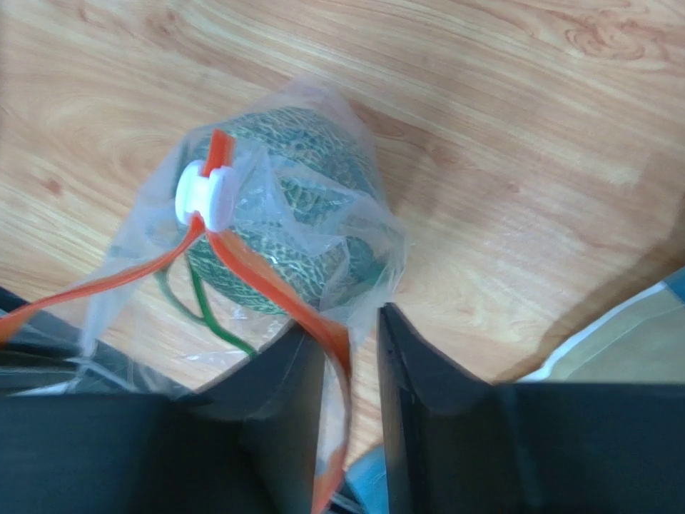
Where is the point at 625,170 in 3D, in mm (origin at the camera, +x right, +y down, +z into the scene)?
(179, -55, 286)

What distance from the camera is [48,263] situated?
0.417 metres

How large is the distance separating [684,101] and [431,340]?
22.1cm

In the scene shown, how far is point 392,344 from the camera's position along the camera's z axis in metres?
0.111

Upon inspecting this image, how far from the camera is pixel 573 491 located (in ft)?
0.096

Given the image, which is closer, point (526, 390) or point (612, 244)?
point (526, 390)

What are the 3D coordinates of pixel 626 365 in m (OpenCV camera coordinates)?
(0.156, 0.060, 0.247)

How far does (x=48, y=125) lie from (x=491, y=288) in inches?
15.03

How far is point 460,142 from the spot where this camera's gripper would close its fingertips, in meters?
0.199

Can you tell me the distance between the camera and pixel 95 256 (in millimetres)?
403

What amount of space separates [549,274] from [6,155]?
1.498ft

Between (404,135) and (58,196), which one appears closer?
(404,135)

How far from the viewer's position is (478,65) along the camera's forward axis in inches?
11.62

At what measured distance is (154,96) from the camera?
0.357m

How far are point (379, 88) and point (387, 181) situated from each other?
2.50 inches

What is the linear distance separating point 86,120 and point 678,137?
0.429 meters

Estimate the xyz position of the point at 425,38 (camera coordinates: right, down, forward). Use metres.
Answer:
(0.055, -0.144, 0.300)

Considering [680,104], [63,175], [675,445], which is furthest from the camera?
[63,175]

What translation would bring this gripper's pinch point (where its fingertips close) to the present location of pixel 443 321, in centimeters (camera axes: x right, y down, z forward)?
(7.2, 3.1, 18.6)

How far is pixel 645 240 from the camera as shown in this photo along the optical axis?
29.1 centimetres

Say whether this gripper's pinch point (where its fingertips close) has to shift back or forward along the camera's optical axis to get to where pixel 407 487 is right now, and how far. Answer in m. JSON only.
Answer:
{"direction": "back", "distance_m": 0.066}

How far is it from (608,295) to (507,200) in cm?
9.2

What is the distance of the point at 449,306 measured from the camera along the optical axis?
0.332m

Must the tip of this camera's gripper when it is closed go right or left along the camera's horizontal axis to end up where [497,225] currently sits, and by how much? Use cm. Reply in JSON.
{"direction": "right", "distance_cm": 10.4}

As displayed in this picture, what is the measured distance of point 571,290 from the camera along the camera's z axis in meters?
0.308

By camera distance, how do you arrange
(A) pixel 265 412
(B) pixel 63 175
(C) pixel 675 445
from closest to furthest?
(C) pixel 675 445 → (A) pixel 265 412 → (B) pixel 63 175

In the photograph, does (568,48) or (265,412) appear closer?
(265,412)
